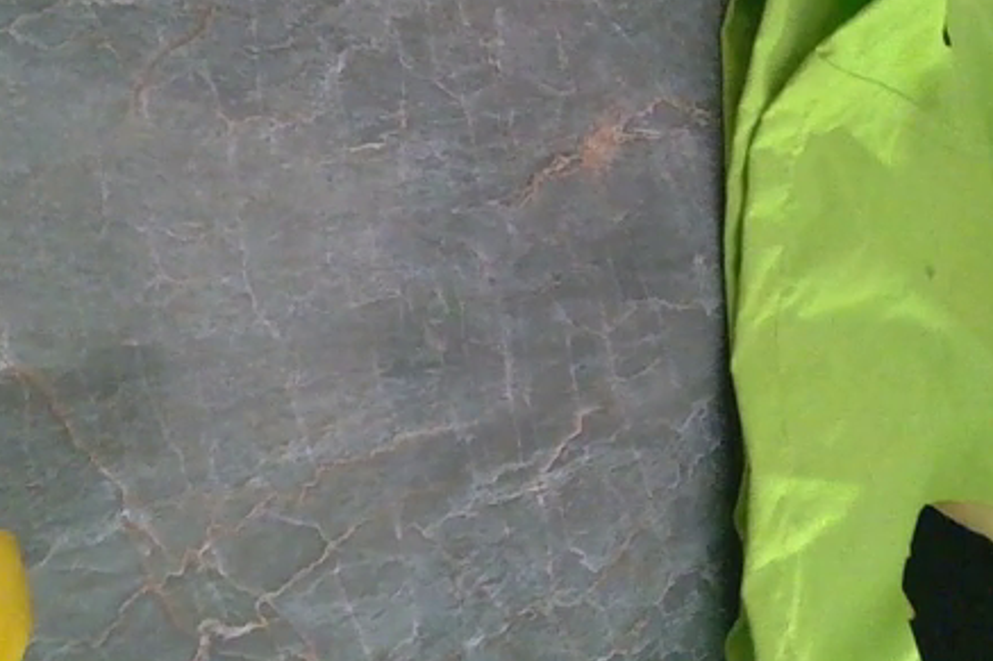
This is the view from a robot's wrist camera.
Distance from the claw tips to the cloth at pixel (957, 189) is estimated at 33.0 centimetres.
